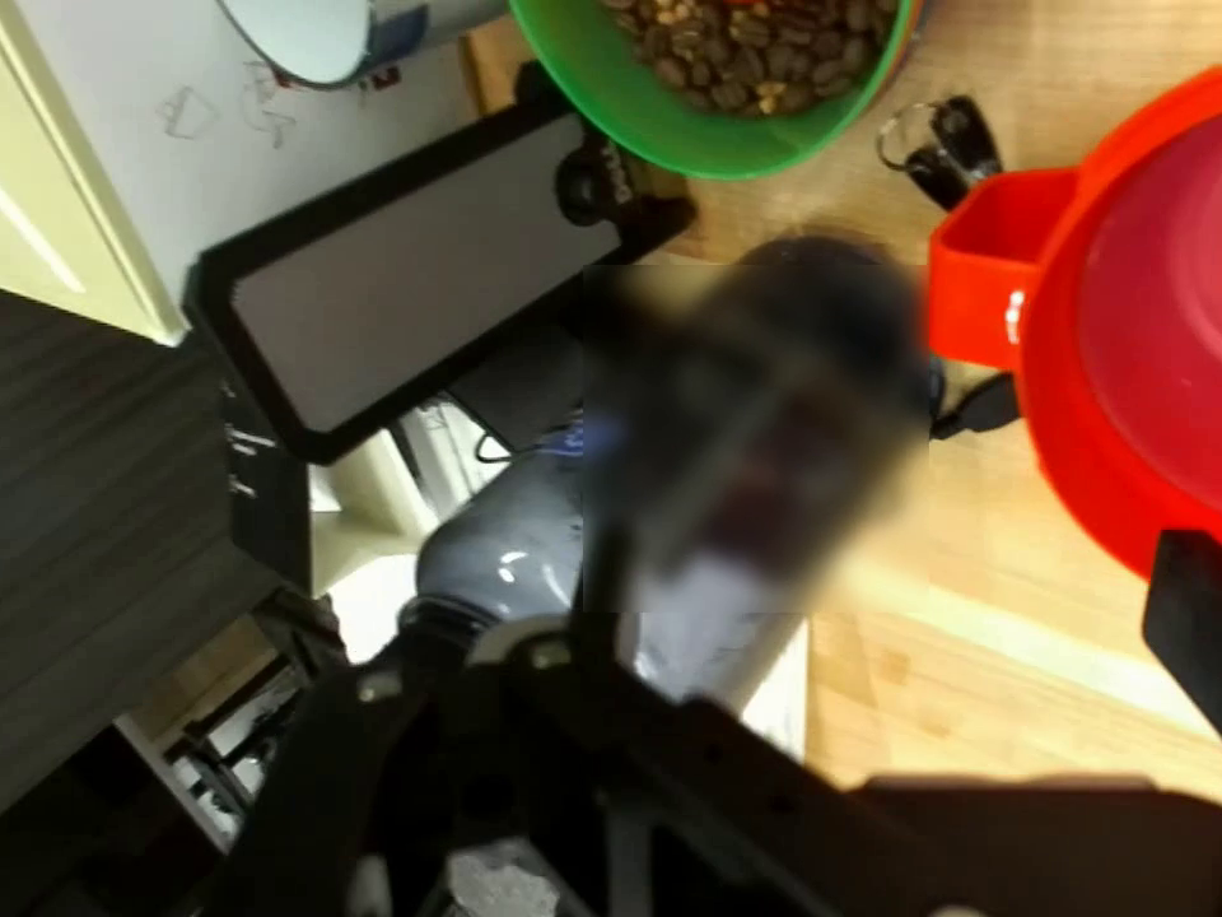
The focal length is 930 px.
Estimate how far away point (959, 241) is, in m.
0.23
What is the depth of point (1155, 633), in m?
0.16
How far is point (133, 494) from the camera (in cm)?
73.7
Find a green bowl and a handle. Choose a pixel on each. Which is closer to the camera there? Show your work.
Green bowl: pixel (703, 144), depth: about 26.3 cm
Handle: pixel (992, 237), depth: about 23.7 cm
Compare the depths: 23.7 < 26.3
Closer: handle
